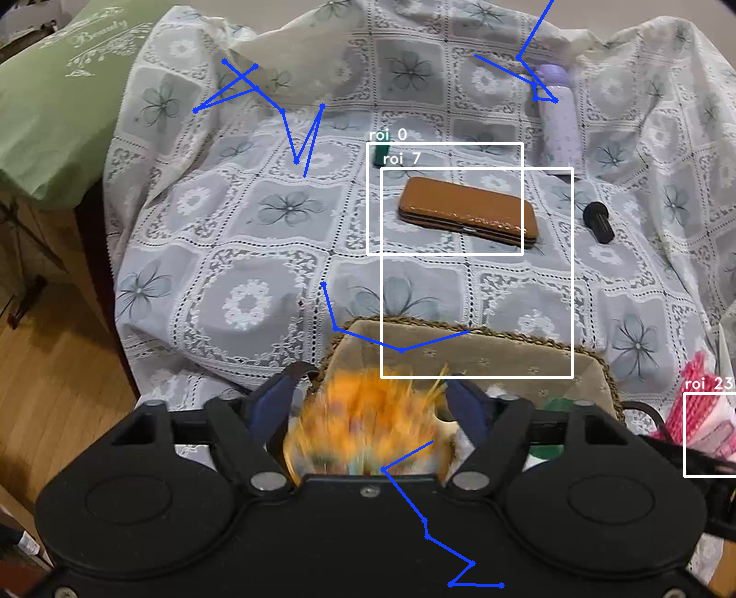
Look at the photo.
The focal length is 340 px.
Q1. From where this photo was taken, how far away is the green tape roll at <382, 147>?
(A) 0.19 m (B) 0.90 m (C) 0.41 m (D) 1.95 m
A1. (C) 0.41 m

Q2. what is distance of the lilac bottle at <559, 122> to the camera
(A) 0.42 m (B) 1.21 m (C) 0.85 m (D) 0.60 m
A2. (A) 0.42 m

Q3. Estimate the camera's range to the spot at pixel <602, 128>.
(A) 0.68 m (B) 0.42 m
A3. (B) 0.42 m

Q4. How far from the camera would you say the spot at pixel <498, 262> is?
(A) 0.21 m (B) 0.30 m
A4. (B) 0.30 m

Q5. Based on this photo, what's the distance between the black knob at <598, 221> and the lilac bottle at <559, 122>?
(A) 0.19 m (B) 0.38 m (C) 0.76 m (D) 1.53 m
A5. (A) 0.19 m

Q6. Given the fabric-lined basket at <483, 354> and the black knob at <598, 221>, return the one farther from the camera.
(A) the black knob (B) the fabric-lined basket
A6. (A) the black knob

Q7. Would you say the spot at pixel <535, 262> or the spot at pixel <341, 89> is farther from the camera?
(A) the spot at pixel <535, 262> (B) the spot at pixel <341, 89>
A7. (B) the spot at pixel <341, 89>

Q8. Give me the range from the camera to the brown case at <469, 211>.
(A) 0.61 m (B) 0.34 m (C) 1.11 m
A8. (B) 0.34 m

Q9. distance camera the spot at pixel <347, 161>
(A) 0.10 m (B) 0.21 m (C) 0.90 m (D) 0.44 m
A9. (D) 0.44 m

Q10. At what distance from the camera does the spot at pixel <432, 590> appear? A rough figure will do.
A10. 0.04 m

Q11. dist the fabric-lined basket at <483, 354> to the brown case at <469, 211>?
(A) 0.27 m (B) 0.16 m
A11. (B) 0.16 m

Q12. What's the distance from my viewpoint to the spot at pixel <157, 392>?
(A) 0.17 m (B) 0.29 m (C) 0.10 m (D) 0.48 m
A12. (B) 0.29 m

